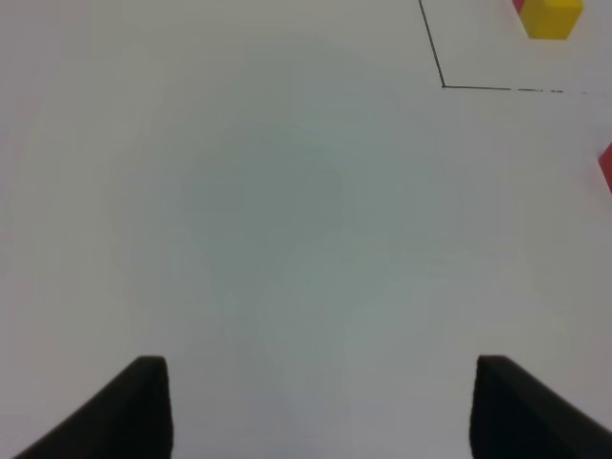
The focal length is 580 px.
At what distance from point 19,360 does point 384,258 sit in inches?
8.46

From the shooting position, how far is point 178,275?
0.351 metres

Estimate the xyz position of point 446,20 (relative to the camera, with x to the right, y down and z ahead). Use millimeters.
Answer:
(131, -191, 545)

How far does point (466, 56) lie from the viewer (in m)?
0.510

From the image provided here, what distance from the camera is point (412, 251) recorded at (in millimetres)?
371

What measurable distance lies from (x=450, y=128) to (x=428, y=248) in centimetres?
12.1

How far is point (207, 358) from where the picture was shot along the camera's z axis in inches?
12.50

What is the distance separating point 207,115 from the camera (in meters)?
0.445

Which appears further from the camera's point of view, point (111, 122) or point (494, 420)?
point (111, 122)

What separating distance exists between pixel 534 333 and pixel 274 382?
0.152 meters

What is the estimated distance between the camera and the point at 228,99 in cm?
45.7

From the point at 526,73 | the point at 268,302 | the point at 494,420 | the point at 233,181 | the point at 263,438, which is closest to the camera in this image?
the point at 494,420

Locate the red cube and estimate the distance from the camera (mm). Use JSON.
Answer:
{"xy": [606, 165], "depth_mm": 426}

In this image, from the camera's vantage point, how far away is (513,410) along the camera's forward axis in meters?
0.104

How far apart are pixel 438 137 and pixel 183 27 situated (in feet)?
0.811

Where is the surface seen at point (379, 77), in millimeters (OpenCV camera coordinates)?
(62, -123, 485)

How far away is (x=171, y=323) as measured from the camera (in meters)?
0.330

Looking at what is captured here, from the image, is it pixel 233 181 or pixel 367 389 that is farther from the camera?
pixel 233 181
